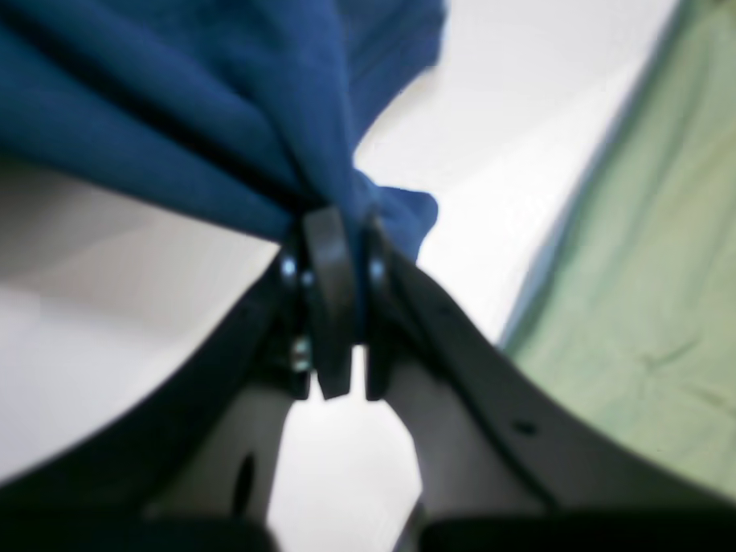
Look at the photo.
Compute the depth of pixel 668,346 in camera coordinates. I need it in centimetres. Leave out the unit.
33.3
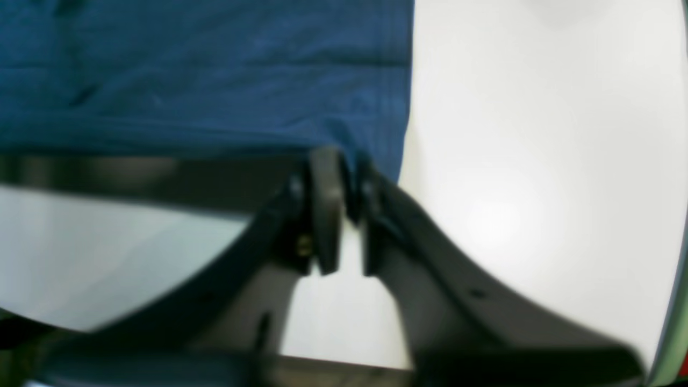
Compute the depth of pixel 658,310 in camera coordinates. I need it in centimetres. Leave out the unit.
18.4
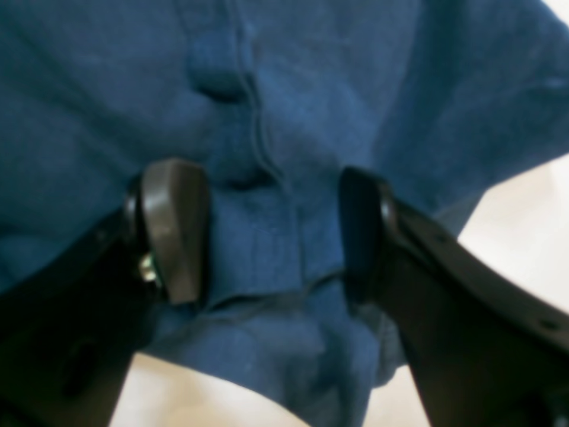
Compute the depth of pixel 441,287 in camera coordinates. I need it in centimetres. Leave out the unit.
6.8
